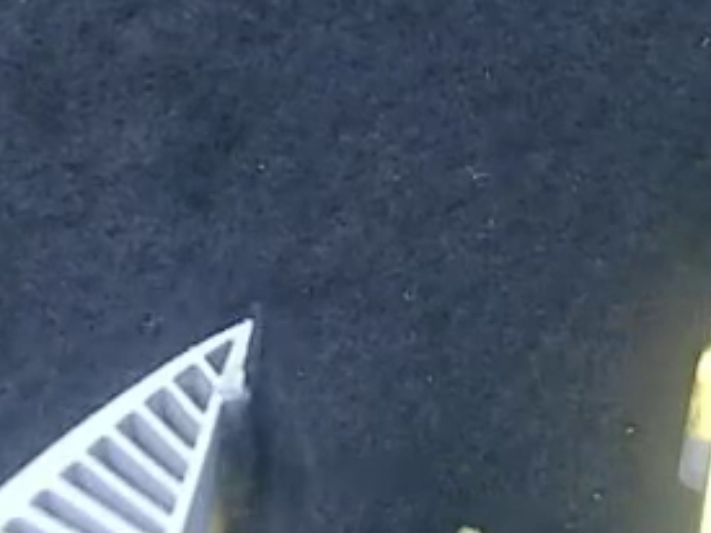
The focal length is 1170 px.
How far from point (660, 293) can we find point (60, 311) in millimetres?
99

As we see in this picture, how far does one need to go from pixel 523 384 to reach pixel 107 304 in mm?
67

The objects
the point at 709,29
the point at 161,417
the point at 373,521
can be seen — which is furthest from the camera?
the point at 709,29

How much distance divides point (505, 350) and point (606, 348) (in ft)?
0.057

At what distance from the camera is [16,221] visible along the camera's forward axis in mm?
188

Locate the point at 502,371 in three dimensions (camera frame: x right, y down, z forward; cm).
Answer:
(2.4, 1.7, 19.1)

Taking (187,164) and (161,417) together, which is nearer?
(161,417)

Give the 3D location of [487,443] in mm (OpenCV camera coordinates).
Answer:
(21, 28, 185)

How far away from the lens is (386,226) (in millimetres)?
198

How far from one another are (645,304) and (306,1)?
0.268ft

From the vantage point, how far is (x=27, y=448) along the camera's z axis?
174mm

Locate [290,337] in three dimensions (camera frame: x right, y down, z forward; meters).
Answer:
(-0.010, 0.011, 0.187)

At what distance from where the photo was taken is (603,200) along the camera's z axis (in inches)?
8.13

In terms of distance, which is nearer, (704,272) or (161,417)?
(161,417)

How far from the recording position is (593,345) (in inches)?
7.67

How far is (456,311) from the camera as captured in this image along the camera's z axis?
0.193m

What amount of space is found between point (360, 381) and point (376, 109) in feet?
0.165

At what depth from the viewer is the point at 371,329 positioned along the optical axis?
190mm

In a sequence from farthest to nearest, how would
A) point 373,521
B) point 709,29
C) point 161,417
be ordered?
point 709,29
point 373,521
point 161,417

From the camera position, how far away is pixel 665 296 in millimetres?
201

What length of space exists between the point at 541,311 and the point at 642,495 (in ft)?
0.109

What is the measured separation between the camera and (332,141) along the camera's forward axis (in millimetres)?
203
